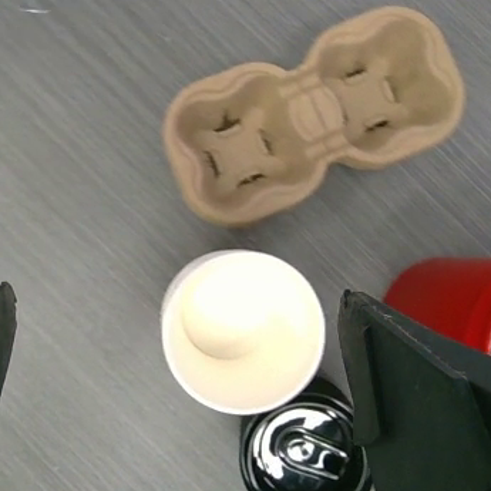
Suppose a haze effect is added that grows stronger toward the bottom of the picture; which of the round black lid or the brown pulp cup carrier looks hazier?

the round black lid

After a horizontal flip of this photo, the gripper would be on which side of the round black lid: right or left?

right

